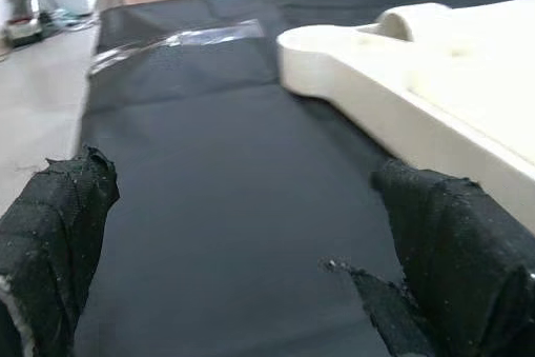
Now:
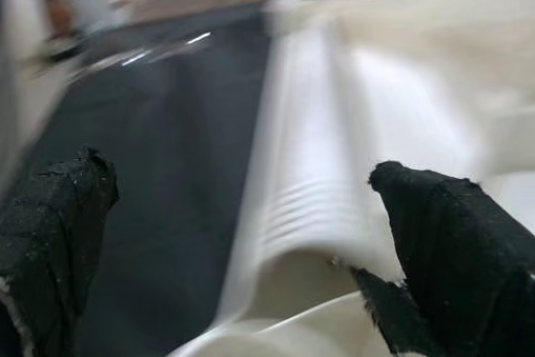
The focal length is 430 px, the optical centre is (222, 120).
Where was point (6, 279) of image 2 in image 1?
on the gripper
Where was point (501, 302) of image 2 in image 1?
on the gripper
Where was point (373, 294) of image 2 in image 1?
on the gripper
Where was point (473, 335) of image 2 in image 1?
on the gripper
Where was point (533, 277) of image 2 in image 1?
on the gripper
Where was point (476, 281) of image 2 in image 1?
on the gripper
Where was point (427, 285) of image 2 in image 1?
on the gripper
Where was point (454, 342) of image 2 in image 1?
on the gripper
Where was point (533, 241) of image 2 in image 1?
on the gripper
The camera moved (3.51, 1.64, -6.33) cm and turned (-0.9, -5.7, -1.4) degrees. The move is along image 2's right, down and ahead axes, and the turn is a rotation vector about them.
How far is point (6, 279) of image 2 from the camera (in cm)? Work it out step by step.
Same point in image 1: it moves with the camera, so can't triangulate
Estimated depth: about 5.9 cm
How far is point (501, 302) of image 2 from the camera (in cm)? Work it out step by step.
Same point in image 1: it moves with the camera, so can't triangulate
Estimated depth: about 6.4 cm
